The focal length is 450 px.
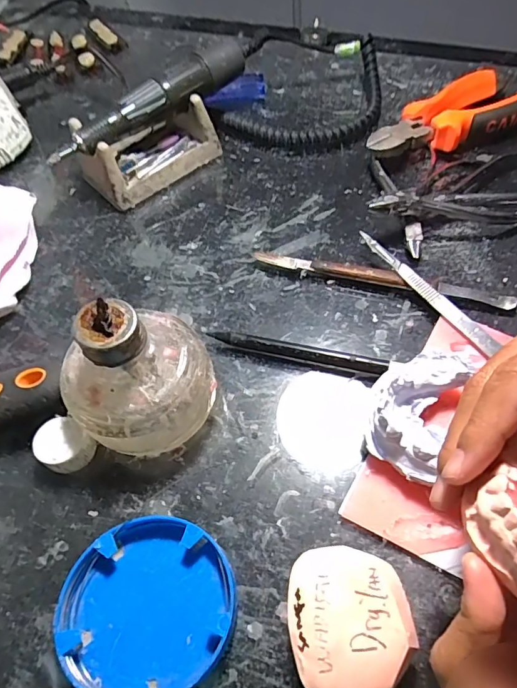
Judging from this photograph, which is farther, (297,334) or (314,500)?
(297,334)

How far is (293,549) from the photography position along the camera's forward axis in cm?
21.6

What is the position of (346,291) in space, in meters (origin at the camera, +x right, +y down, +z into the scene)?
(0.060, -0.033, 0.307)

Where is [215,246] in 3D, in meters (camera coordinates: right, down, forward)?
(-0.029, -0.067, 0.347)

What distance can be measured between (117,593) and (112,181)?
283 millimetres

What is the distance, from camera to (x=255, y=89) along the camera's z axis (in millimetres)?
446

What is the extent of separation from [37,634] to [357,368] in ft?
0.70

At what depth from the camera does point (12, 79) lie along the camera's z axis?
44.5cm

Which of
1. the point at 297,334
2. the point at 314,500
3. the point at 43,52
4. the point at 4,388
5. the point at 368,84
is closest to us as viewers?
the point at 314,500

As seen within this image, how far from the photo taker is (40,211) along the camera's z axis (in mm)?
392

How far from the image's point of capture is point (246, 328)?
30.1cm

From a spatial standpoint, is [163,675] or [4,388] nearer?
[163,675]

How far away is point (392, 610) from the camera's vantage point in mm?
167

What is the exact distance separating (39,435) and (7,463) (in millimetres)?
33

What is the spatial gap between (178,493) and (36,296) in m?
0.18

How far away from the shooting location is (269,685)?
0.18 m

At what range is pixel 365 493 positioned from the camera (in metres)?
0.22

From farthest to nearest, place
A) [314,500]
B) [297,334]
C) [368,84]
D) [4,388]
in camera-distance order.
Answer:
[368,84] > [297,334] > [4,388] > [314,500]

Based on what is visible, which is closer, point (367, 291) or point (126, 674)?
point (126, 674)

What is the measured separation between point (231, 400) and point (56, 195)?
24.4 centimetres

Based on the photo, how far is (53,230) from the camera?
377 mm

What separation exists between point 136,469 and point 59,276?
16.6 centimetres

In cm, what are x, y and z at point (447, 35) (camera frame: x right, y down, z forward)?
(34.6, -54.2, 88.3)
